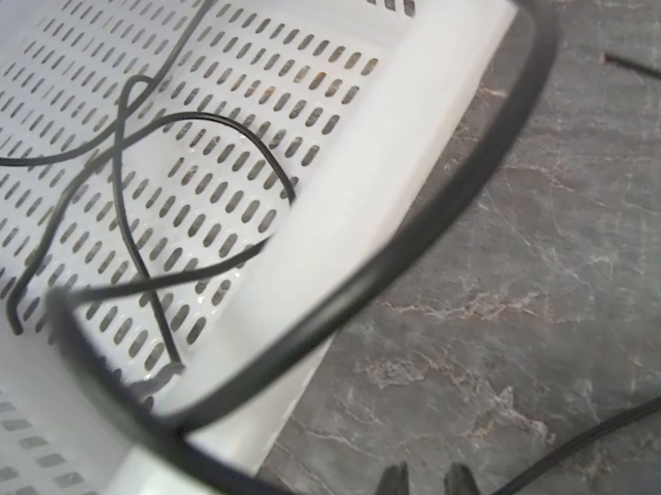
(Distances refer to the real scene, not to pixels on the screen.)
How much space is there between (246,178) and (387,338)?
9.1cm

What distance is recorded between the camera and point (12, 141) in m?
0.28

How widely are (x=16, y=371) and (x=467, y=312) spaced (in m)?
0.18

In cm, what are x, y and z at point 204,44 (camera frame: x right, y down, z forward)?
(-6.1, -9.7, 25.3)

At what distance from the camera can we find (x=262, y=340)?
0.231 ft

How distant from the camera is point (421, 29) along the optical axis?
3.11 inches

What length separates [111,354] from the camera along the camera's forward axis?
21.0 centimetres

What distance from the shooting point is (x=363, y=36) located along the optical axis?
0.22 metres

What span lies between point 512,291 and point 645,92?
0.09 metres

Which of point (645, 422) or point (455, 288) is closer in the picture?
point (645, 422)

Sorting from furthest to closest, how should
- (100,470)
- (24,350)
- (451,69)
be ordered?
(24,350) → (100,470) → (451,69)

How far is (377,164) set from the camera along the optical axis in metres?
0.07

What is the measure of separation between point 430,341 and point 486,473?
0.04 meters

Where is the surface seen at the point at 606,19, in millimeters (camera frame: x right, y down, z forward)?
(119, -93, 181)

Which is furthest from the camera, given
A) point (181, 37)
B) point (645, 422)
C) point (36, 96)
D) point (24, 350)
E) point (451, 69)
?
point (36, 96)

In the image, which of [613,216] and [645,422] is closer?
[645,422]

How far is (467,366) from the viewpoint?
15.9 cm

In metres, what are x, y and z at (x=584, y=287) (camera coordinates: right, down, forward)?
(0.089, 0.013, 0.151)

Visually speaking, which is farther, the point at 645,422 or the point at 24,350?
the point at 24,350

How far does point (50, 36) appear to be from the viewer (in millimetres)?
300

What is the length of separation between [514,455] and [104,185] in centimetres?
20.8

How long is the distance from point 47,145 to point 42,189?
0.081 feet

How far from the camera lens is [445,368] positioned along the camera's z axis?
161mm
